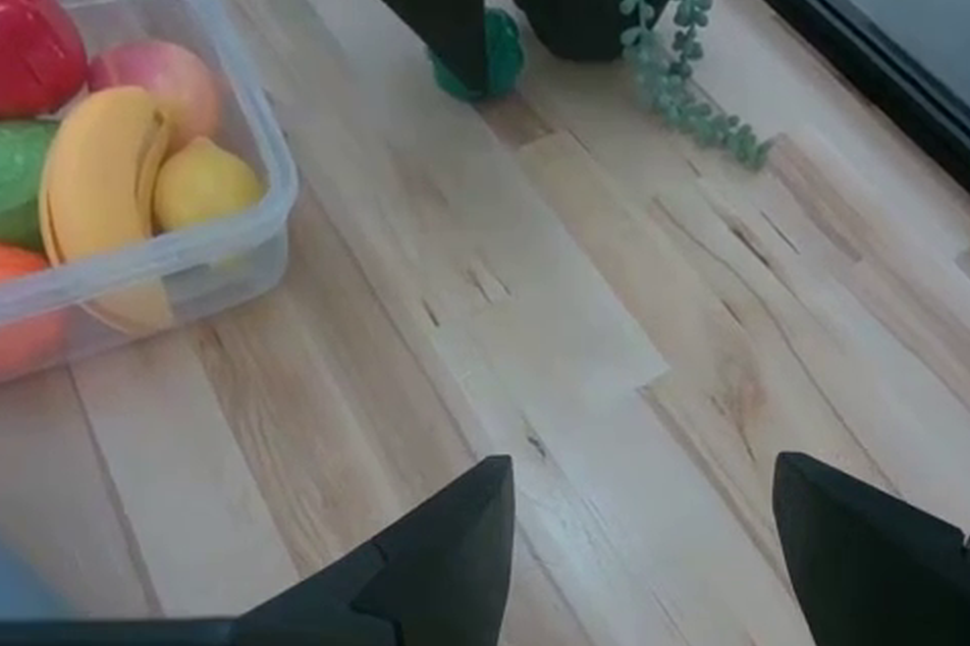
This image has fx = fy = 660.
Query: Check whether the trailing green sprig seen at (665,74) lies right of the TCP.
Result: yes
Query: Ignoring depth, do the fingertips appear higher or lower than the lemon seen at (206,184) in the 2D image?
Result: The fingertips are lower in the 2D image.
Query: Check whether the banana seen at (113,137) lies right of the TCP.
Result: no
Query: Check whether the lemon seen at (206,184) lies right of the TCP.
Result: no
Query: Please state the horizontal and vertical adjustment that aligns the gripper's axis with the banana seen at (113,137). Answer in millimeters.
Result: The gripper should go 187 mm left and 49 mm up.
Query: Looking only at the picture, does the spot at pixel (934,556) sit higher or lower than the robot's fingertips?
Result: In the picture, the spot at pixel (934,556) appears lower than the robot's fingertips.
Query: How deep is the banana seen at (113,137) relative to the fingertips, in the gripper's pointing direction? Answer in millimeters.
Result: 164 mm more.
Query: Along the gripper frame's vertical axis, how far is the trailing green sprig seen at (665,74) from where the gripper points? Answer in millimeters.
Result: Move the gripper 79 mm up.
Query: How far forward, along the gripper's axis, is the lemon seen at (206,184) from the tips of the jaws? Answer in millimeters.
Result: Estimated 178 mm.
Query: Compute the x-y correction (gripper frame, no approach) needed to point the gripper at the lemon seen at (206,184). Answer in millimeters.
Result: The in-plane displacement from the gripper axis to the lemon seen at (206,184) amounts to 163 mm left and 31 mm up.
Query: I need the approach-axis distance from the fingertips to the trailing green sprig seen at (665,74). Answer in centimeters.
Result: 31.2 cm.
